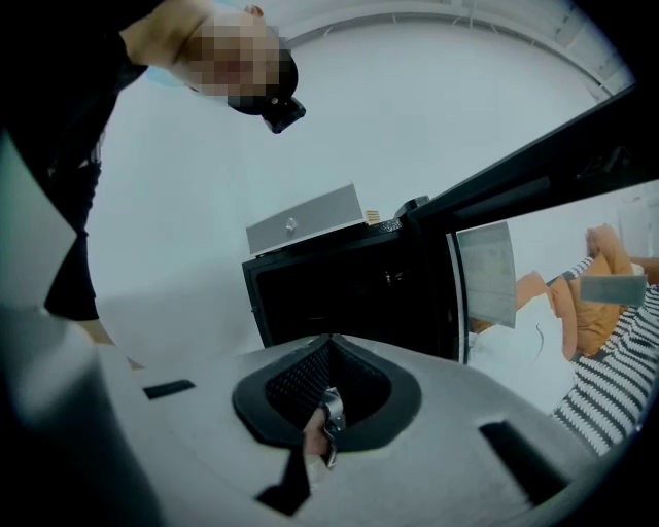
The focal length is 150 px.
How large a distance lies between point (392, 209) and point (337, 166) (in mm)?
282

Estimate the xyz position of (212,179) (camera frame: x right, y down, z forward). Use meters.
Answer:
(-0.556, -0.387, 0.582)

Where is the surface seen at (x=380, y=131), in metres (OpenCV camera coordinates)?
(0.208, -0.537, 0.514)

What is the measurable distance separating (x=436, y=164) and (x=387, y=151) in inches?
7.62

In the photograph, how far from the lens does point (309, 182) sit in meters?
0.60

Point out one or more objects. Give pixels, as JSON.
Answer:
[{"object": "open door", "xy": [484, 273]}, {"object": "open fridge", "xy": [350, 292]}]

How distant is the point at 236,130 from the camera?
687 millimetres

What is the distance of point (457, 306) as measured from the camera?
0.528ft

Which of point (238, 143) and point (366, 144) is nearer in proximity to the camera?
point (366, 144)

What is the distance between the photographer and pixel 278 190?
0.63 metres

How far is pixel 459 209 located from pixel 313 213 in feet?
0.69

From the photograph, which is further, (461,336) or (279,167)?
(279,167)

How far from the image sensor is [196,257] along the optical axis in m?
0.48

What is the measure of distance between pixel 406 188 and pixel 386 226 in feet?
1.27

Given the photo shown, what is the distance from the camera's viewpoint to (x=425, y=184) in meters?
0.49

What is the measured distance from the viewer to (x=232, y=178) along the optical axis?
69.0 centimetres

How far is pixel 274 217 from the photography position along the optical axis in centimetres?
28.7
